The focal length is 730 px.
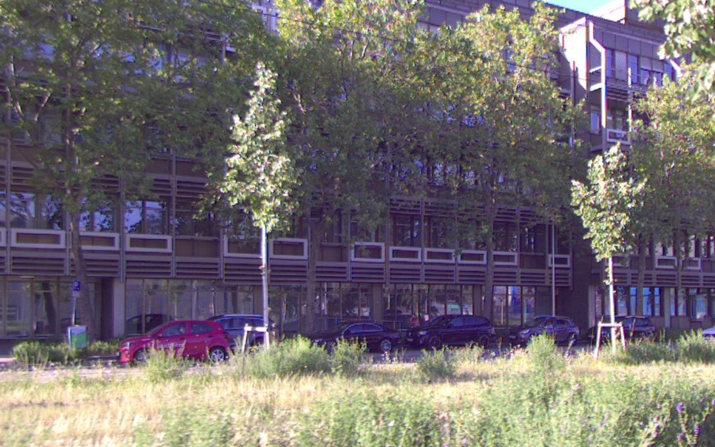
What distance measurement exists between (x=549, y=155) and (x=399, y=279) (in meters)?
13.4

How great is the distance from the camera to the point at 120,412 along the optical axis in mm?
8792

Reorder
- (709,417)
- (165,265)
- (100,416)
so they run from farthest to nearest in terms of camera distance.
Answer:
(165,265) > (100,416) > (709,417)

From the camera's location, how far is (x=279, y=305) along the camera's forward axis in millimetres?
41370

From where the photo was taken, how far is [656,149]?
143ft

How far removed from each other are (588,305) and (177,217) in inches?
1075

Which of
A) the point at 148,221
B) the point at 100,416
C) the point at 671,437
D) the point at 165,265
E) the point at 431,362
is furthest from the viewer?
the point at 148,221

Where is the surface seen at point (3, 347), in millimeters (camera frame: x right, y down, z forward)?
(-15247, 5166, 31892)

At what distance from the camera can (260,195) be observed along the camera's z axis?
1492 cm

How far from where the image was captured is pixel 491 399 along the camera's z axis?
568cm

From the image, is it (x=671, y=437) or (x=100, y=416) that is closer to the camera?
(x=671, y=437)

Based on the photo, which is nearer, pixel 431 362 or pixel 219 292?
pixel 431 362

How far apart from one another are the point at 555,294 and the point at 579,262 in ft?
10.5

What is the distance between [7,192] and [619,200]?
2791 centimetres

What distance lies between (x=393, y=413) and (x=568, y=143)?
39.4 metres

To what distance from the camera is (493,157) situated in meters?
36.8

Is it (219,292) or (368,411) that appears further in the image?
(219,292)

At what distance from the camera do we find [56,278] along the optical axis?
128ft

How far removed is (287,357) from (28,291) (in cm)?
2923

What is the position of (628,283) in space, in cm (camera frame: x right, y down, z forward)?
(2089, 438, 5506)

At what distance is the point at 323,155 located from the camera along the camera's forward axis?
31.9m

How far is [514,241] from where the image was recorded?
48.1m

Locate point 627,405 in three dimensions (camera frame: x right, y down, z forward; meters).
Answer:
(2.07, 1.33, 5.38)
